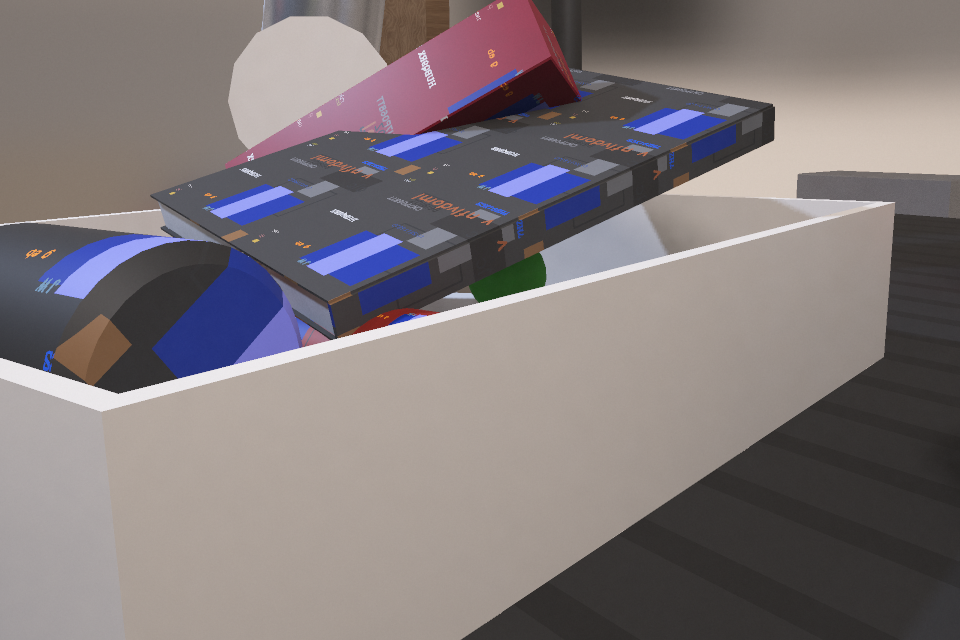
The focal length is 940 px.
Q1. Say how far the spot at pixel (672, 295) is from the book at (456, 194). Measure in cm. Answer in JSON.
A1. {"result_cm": 11.0}

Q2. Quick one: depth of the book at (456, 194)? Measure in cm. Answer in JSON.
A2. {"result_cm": 35.6}

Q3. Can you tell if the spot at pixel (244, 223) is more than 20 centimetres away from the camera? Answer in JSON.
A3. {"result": true}

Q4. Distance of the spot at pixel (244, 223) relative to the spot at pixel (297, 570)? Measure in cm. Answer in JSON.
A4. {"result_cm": 21.0}

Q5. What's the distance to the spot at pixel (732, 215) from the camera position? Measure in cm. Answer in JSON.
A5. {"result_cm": 48.8}

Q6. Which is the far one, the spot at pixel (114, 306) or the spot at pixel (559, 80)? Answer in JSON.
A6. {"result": "spot at pixel (559, 80)"}

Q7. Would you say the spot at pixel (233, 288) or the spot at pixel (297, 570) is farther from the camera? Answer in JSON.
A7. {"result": "spot at pixel (233, 288)"}

